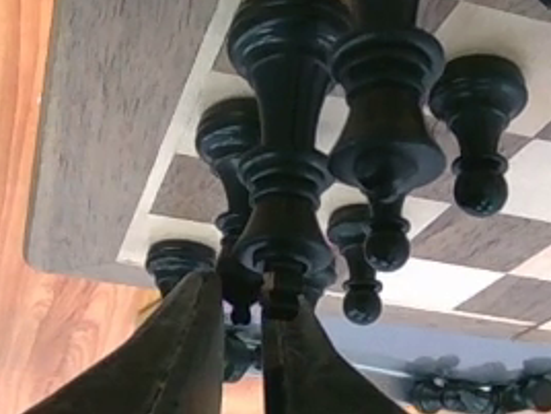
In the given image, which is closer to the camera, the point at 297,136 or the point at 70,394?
the point at 70,394

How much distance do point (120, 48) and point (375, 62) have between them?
0.06m

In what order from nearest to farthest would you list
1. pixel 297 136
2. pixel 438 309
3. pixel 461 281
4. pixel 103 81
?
pixel 297 136, pixel 103 81, pixel 461 281, pixel 438 309

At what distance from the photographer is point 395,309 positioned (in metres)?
0.25

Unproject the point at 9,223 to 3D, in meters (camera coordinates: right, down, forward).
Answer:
(-0.082, 0.005, 0.273)

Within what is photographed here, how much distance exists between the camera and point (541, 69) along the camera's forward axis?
13.9cm

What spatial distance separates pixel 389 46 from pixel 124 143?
8.6 centimetres

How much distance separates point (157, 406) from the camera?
9.0 centimetres

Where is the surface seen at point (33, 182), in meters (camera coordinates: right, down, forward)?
(-0.052, -0.005, 0.189)

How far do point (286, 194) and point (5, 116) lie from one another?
116 millimetres

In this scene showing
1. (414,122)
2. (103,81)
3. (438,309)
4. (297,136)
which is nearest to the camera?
(414,122)

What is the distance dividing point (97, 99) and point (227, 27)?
3.3cm

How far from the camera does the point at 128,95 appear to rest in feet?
0.51

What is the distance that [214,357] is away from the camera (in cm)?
13.5

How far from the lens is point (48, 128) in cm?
16.6

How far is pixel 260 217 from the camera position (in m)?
0.12

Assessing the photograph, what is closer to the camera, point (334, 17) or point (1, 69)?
point (334, 17)

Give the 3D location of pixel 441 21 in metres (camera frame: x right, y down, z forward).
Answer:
(0.025, -0.028, 0.131)

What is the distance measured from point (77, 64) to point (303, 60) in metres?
0.04

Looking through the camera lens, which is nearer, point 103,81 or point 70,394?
point 70,394

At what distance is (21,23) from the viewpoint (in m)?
0.18

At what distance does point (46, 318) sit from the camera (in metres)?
0.36

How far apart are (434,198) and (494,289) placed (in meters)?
0.06
